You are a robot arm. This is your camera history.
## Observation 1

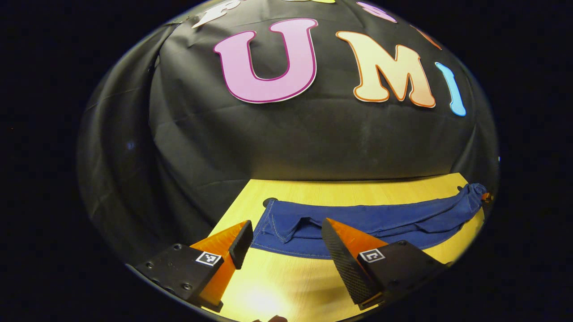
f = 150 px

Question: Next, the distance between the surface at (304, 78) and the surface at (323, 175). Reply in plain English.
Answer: Looks like 34.5 cm.

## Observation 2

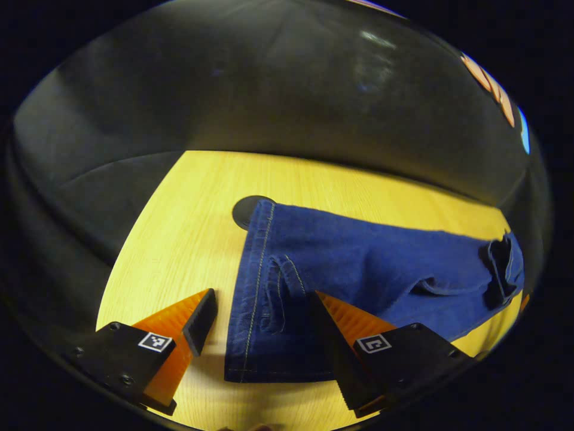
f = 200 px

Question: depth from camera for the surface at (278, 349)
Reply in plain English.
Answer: Roughly 11.7 cm.

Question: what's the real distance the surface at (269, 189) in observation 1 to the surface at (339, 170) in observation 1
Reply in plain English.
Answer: Straight line: 25.6 cm.

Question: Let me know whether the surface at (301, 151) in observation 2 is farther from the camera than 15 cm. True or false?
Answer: true

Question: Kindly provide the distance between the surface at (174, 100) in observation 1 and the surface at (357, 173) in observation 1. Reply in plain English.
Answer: Roughly 71.9 cm.

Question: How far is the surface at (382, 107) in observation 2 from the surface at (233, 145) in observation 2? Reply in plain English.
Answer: I'd say 24.2 cm.

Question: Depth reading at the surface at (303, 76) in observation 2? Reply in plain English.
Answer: About 17.9 cm.

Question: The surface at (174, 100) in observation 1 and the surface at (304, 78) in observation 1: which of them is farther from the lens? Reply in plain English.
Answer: The surface at (174, 100) in observation 1 is farther.

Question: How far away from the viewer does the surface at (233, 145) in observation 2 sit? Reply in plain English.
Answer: Roughly 28.4 cm from the viewpoint.

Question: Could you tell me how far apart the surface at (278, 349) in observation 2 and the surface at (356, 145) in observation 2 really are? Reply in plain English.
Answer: 31.9 cm or so.

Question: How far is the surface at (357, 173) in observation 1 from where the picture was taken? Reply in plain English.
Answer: Approximately 44.0 cm.

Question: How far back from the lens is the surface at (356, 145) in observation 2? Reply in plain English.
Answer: Roughly 28.0 cm.

